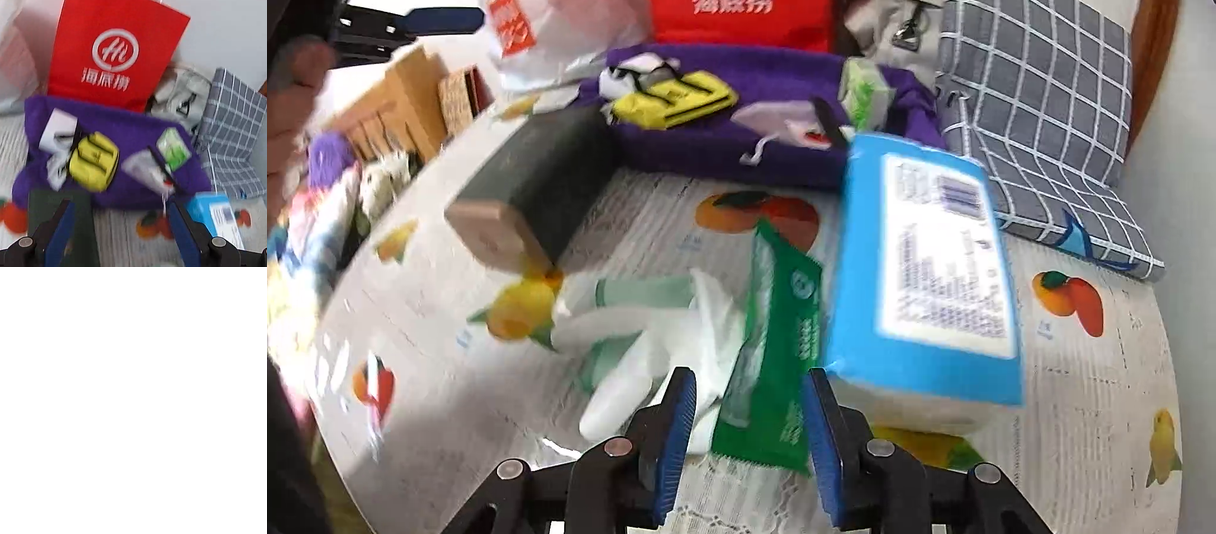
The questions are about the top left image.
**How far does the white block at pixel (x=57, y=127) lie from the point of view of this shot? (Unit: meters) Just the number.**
0.301

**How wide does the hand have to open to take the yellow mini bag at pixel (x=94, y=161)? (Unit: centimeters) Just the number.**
7.6

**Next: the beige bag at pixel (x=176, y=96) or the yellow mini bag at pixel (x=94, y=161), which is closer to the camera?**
yellow mini bag

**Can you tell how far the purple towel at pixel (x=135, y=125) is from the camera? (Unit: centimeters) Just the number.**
43.1

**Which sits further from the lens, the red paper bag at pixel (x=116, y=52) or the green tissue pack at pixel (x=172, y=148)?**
green tissue pack

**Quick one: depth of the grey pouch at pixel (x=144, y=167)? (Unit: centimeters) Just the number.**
36.2

